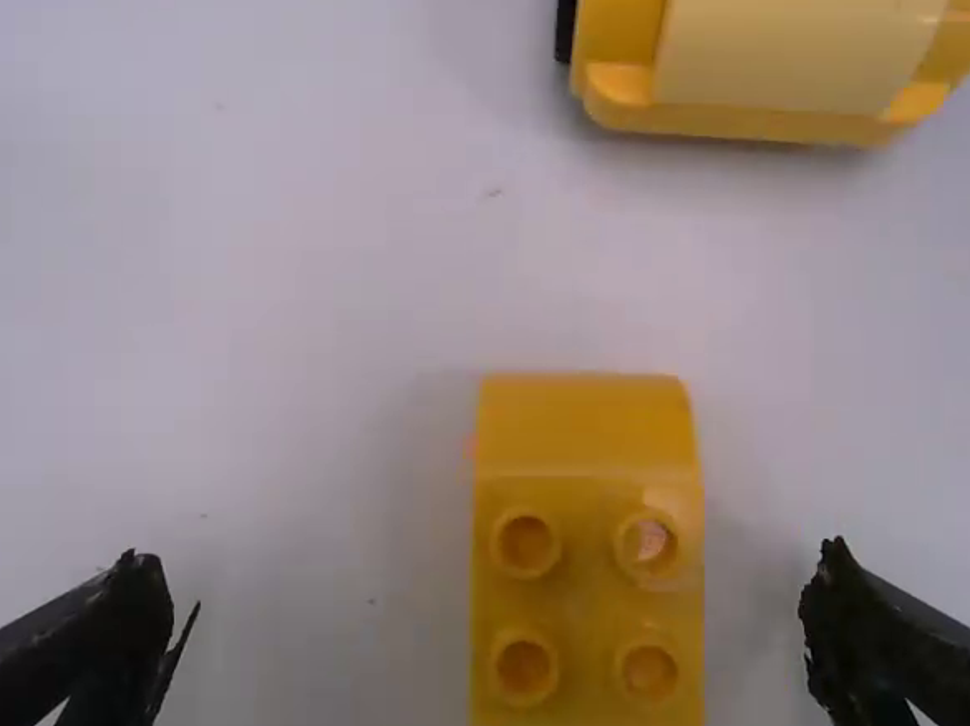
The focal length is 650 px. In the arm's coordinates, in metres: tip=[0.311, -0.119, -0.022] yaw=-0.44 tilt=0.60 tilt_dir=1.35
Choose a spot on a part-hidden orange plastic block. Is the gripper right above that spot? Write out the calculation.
Part-hidden orange plastic block: pixel (589, 519)
Spot straight below the gripper: (483, 594)
Gap right in the image ≈ 0.015 m
Gap up in the image ≈ 0.012 m
Image right, in the arm's axes = (cos(yaw), sin(yaw)) = (cos(-0.44), sin(-0.44)) = (0.905, -0.426)
Image up, in the arm's axes = (-sin(yaw), cos(yaw)) = (0.426, 0.905)
Move = gap right * image right + gap up * image up = 0.015 * (0.905, -0.426) + 0.012 * (0.426, 0.905) = (0.019, 0.004) m
Goal = tip + move = (0.311, -0.119) + (0.019, 0.004) = (0.330, -0.115) m
Length of the move = sqrt(0.019^2 + 0.004^2) = 0.019 m
Lined up (within 0.02 m)? 0.019 < 0.02, so yes
